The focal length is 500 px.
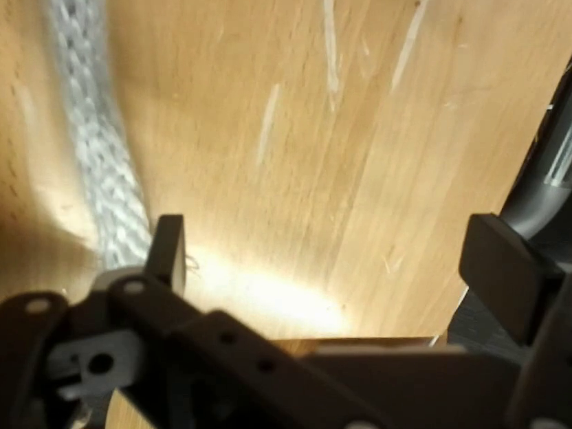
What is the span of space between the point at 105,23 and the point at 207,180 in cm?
6.6

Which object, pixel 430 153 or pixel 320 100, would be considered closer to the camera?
pixel 320 100

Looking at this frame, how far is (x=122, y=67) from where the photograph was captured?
0.16m

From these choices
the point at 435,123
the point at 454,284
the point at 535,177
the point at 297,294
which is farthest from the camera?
the point at 535,177

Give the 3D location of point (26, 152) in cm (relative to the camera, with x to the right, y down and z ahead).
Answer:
(-8.9, -2.1, 16.7)

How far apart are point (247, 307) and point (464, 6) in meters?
0.15

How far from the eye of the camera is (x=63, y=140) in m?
0.17

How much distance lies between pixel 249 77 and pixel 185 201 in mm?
53

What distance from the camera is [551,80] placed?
0.21 m

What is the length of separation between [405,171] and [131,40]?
12.1 centimetres

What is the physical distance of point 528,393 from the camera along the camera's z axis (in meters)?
0.08

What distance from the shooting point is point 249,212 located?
0.20m

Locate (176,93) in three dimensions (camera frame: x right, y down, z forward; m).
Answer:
(-0.038, -0.042, 0.173)

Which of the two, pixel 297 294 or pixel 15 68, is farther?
pixel 297 294

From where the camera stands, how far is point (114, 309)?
0.351ft

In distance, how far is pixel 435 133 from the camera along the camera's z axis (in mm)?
212

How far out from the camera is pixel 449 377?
3.58 inches

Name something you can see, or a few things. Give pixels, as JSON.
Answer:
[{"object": "rope", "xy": [93, 117]}]
